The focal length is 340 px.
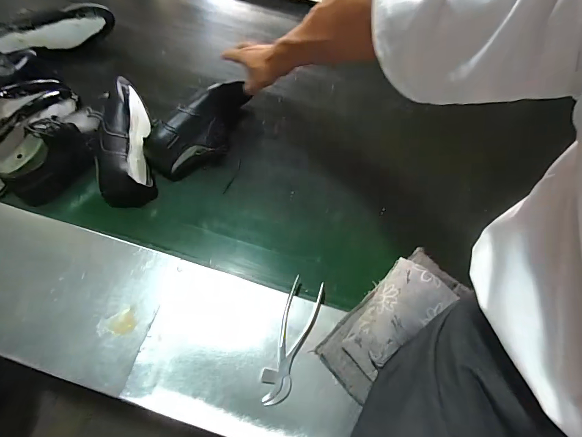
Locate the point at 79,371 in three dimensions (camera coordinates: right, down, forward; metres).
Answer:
(-0.315, 0.228, 0.504)

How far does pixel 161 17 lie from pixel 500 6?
922 mm

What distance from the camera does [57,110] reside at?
0.677m

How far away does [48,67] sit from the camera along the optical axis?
2.564 feet

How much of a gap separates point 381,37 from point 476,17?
4.20 inches

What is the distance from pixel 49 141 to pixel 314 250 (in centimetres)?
51.9

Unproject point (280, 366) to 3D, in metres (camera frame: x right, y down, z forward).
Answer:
(-0.016, 0.226, 0.516)

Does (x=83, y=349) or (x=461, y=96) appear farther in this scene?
(x=83, y=349)

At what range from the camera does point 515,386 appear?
34.2 cm

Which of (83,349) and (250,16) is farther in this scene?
(250,16)

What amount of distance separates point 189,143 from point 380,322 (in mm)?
469

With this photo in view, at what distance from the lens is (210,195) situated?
67.3 cm

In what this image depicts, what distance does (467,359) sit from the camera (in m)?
0.362

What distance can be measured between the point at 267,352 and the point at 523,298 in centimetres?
35.9

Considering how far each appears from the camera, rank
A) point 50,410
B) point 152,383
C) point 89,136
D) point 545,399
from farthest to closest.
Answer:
point 50,410, point 89,136, point 152,383, point 545,399

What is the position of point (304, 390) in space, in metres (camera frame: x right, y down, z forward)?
(0.020, 0.255, 0.503)

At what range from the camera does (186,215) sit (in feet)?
2.142

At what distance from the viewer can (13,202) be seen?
636mm

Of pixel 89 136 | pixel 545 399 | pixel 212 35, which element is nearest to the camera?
pixel 545 399

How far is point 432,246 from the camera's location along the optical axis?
24.10 inches

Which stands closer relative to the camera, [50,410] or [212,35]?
[212,35]

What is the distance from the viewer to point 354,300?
58.9 cm

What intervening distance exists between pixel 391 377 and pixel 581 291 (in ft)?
0.794
